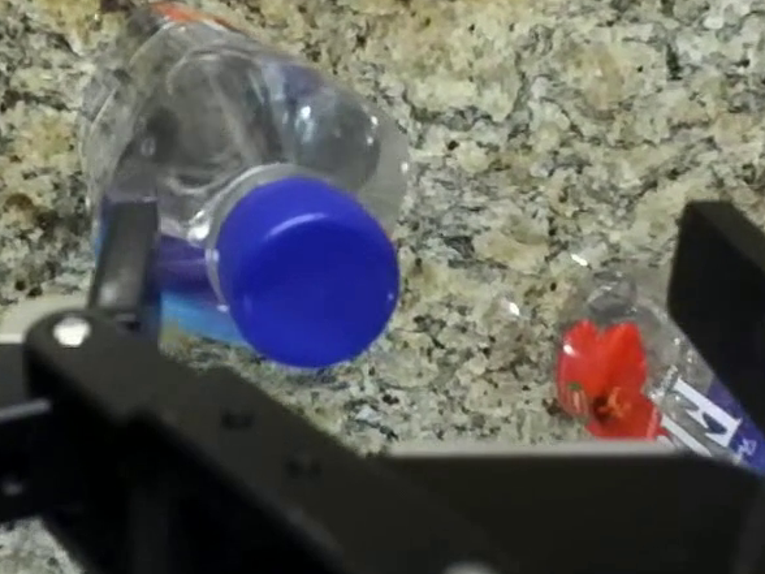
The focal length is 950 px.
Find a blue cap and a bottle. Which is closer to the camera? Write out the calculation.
Blue cap: at (307, 257), depth ≈ 16.0 cm
Bottle: at (601, 370), depth ≈ 33.9 cm
Compare the depths: 16.0 < 33.9
Answer: blue cap
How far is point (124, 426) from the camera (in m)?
0.095
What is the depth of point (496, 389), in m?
0.381
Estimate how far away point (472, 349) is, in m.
0.375
